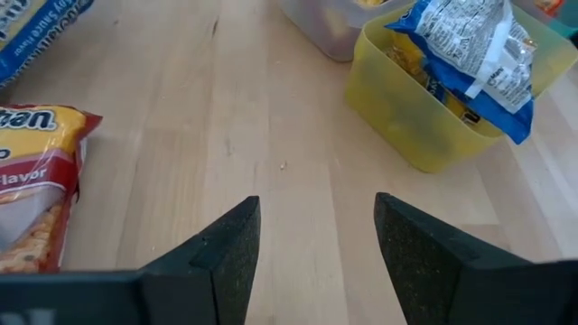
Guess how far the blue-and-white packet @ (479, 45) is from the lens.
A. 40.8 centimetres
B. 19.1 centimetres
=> B
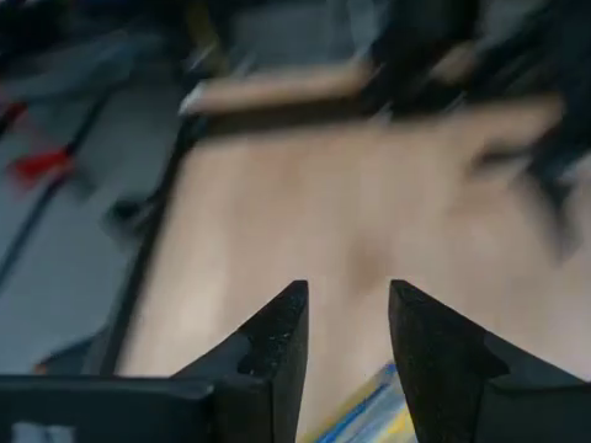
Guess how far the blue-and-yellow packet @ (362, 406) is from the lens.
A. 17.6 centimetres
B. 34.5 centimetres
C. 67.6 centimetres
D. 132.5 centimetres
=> B
